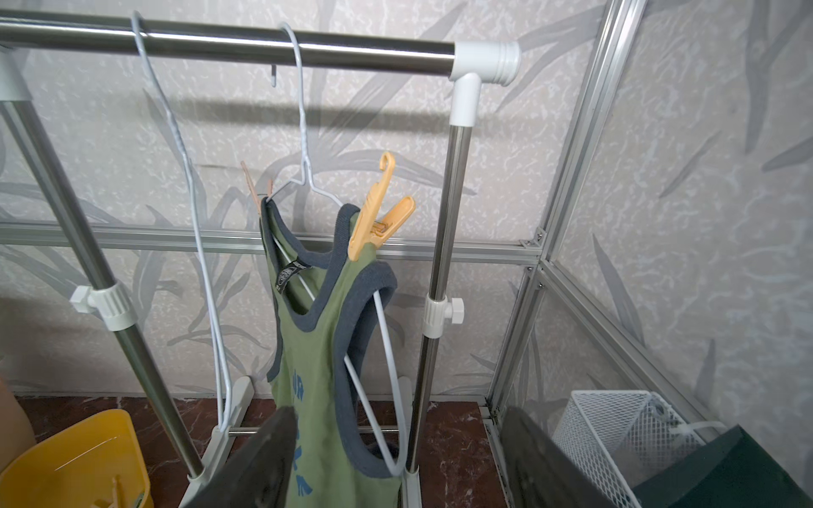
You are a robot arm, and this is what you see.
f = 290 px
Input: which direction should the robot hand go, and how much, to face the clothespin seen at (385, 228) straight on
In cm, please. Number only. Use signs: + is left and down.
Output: [0.9, -1.8]
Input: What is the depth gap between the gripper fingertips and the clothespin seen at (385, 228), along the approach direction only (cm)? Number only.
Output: 11.6
